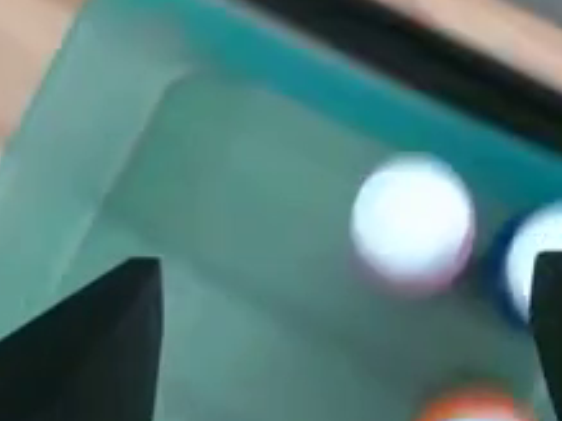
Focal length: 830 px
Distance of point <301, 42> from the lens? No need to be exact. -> 30 cm from the camera.
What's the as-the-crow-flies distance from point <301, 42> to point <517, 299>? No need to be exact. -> Just about 14 cm.
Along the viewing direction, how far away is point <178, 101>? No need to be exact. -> The camera is 31 cm from point <178, 101>.
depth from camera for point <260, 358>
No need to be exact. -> Somewhere near 30 cm.
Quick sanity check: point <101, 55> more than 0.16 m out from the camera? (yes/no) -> yes
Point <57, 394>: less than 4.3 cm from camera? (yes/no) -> no
